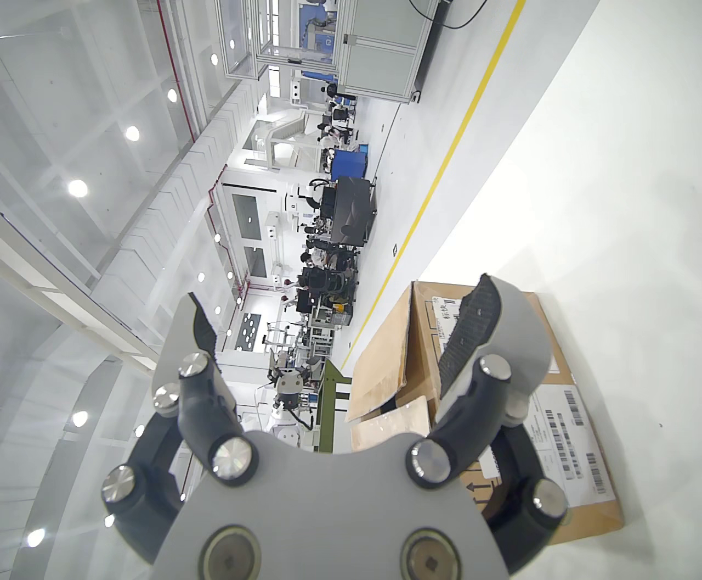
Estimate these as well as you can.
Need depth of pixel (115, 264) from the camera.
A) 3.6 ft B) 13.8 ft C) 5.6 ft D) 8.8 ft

B

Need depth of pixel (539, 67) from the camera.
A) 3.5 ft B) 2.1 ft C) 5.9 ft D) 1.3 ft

A

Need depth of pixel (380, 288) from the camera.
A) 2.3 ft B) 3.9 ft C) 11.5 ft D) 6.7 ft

C

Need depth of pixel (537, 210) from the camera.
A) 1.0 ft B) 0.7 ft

A

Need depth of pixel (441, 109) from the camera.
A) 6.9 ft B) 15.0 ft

A

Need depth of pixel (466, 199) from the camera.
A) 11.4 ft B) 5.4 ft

B

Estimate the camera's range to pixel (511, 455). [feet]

0.2 ft

